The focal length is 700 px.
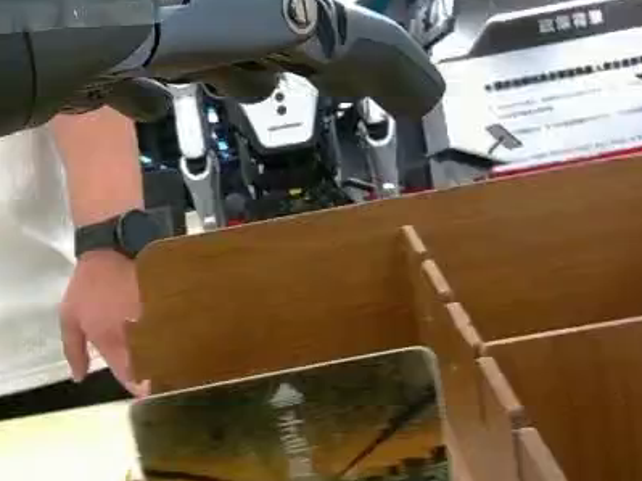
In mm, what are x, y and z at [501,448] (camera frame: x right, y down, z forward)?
(42, 49, 168)

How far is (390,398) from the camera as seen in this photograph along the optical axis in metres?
0.124

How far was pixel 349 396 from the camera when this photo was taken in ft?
0.403

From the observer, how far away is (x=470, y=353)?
18.4 cm

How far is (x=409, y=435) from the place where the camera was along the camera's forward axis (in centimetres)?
12.5

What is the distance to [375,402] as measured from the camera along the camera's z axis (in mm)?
124

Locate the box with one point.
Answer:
(557,253)

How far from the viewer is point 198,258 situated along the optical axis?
0.240 meters

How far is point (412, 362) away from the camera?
0.124 meters

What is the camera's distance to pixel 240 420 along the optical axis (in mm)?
121

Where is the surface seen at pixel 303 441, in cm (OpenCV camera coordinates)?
(-0.3, 3.5, 12.2)
